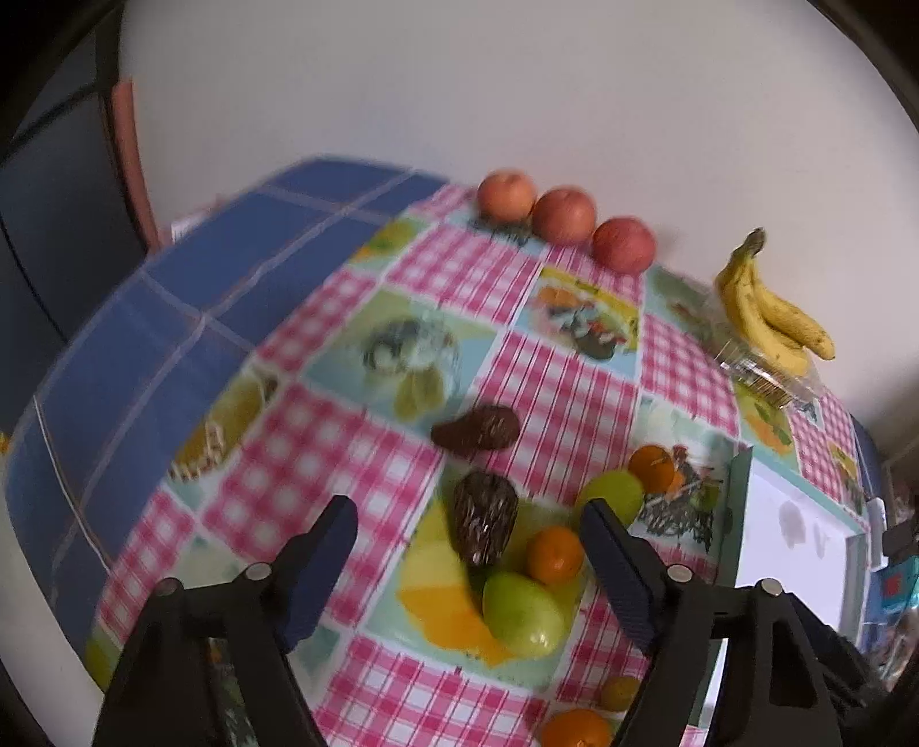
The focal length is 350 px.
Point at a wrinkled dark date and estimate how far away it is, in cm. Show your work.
Position in the image: (483, 496)
Edges: (453, 517), (514, 519)
Span in pixels = √((514 - 453)² + (519 - 517)²) = 61 px
True span ≈ 3.4 cm
Depth = focal length · true span / span in pixels = 350 · 3.4 / 61 = 19.5 cm
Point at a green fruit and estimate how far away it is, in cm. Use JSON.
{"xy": [521, 613], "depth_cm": 14.9}
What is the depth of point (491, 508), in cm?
18.1
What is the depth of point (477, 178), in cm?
42.9
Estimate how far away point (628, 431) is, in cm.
25.3
